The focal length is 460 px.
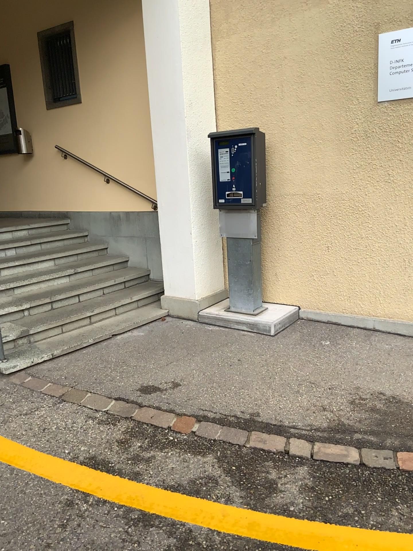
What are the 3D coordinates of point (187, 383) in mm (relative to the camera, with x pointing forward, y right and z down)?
(3219, -130, 801)

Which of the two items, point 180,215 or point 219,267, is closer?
point 180,215

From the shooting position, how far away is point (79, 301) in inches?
177

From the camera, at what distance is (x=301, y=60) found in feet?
12.9

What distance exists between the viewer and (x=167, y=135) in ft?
14.0

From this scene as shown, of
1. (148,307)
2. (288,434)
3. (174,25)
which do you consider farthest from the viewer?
(148,307)

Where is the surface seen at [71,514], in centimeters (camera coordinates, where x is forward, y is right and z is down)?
(207, -61, 111)

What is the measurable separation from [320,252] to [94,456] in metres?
2.68

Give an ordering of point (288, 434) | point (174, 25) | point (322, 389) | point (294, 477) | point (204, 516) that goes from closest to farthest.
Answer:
point (204, 516) → point (294, 477) → point (288, 434) → point (322, 389) → point (174, 25)

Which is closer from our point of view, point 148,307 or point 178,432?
point 178,432

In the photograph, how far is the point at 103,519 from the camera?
204 centimetres

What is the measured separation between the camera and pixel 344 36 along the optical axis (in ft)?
12.2

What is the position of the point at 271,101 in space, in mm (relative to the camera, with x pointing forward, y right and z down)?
(4164, 596, -1533)

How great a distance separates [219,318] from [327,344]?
1.09 metres

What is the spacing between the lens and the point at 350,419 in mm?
2689

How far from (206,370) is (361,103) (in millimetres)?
2488

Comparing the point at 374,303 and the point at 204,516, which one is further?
the point at 374,303

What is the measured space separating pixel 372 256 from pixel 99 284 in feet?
9.00

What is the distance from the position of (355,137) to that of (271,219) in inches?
41.9

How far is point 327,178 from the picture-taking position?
4039mm

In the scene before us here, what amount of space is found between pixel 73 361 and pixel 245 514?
204 cm

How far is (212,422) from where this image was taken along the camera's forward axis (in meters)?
2.75

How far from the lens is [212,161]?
422 centimetres
